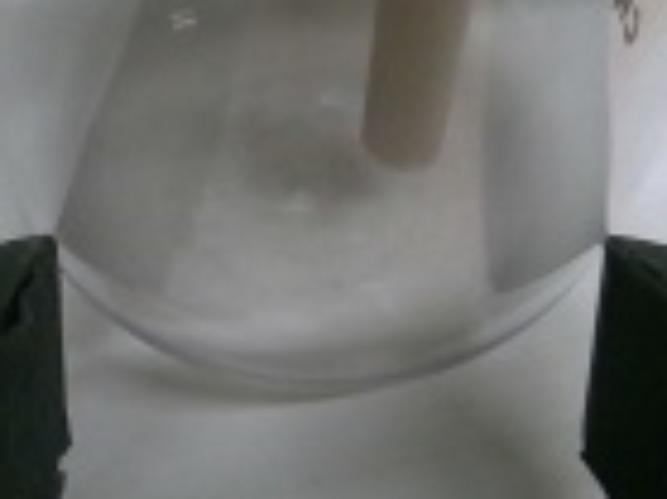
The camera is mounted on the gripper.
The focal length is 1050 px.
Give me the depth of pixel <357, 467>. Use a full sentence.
Relative to the camera, pixel <357, 467> sits at a depth of 102 millimeters.

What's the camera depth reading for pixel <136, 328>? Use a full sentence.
The range from the camera to pixel <136, 328> is 97 millimeters.

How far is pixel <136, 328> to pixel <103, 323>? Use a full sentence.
The direct distance between pixel <136, 328> and pixel <103, 323> works out to 6 millimeters.

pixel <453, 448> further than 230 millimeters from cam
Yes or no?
no

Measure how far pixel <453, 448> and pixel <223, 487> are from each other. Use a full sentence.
The vector from pixel <453, 448> to pixel <223, 487> has a length of 28 millimeters.

